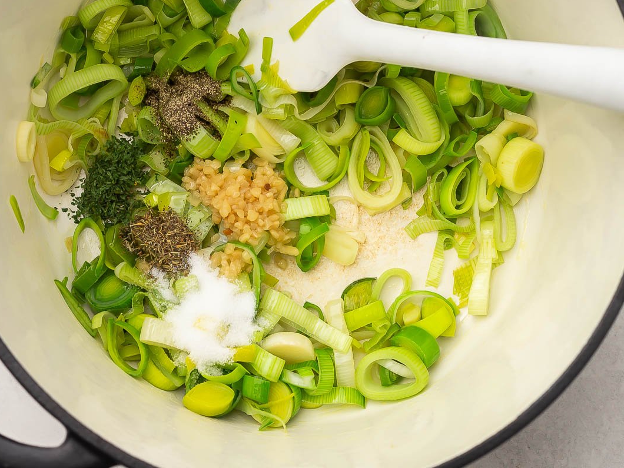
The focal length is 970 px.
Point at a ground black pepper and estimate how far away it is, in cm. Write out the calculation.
Pixel: (182, 102)
Endpoints: (158, 125), (211, 77)
Span in the image = sqrt((211 - 158)^2 + (125 - 77)^2) = 72 px
Actual span: about 2.9 cm
Depth = focal length * actual span / span in the image = 970 * 2.9 / 72 = 39.1 cm
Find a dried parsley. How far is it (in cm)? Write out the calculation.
Pixel: (112, 183)
Endpoints: (93, 218), (135, 139)
Span in the image = sqrt((135 - 93)^2 + (218 - 139)^2) = 89 px
Actual span: about 3.5 cm
Depth = focal length * actual span / span in the image = 970 * 3.5 / 89 = 38.1 cm
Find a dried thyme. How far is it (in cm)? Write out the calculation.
Pixel: (161, 241)
Endpoints: (130, 223), (189, 258)
Span in the image = sqrt((189 - 130)^2 + (258 - 223)^2) = 69 px
Actual span: about 2.7 cm
Depth = focal length * actual span / span in the image = 970 * 2.7 / 69 = 38.0 cm
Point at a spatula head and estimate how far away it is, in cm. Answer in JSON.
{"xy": [283, 15], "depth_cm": 38.9}
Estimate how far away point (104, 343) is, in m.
0.381
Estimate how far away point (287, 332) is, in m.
0.390
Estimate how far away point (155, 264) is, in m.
0.382
